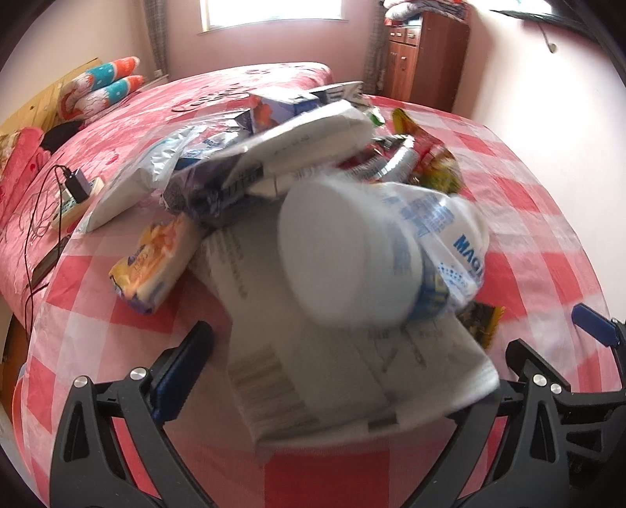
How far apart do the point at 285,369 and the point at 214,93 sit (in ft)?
3.16

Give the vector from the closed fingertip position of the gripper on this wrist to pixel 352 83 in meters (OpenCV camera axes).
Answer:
(0.035, -0.173, 0.025)

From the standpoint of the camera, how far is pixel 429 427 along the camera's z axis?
82 mm

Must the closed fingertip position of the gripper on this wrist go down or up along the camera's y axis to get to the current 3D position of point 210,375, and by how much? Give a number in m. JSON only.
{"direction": "down", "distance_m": 0.025}

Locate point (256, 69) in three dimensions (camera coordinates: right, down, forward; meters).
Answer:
(-0.299, -1.055, 1.038)

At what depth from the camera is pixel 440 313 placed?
6.1cm

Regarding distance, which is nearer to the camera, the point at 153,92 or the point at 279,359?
the point at 279,359

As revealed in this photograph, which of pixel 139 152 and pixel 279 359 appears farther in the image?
pixel 139 152

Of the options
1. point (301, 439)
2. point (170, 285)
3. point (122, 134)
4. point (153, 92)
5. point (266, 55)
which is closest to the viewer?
point (301, 439)

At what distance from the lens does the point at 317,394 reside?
0.06 metres

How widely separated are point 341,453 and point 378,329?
0.07 metres

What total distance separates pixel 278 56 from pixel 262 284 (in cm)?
263.6

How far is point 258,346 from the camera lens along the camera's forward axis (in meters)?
0.07

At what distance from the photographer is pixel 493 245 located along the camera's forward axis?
0.15 m

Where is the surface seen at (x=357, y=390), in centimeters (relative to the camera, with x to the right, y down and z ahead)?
(1.4, 3.9, 6.0)

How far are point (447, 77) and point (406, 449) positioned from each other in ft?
5.43

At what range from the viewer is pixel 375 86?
1898 mm

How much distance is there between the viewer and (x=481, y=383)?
4.9 centimetres

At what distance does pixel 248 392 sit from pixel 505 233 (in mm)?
215

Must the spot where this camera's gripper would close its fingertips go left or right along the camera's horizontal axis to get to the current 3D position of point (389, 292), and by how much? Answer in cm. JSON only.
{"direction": "right", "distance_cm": 2.0}

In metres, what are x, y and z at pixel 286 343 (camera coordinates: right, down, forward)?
(-0.007, 0.027, 0.068)

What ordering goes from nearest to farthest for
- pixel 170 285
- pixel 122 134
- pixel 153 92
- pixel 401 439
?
pixel 401 439 < pixel 170 285 < pixel 122 134 < pixel 153 92

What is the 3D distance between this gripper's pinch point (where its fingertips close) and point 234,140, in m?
0.17

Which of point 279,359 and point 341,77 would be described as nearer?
point 279,359

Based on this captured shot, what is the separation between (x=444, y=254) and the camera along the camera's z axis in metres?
0.06

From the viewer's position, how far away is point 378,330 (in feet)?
0.21

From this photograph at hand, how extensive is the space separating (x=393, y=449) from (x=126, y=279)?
0.17 metres
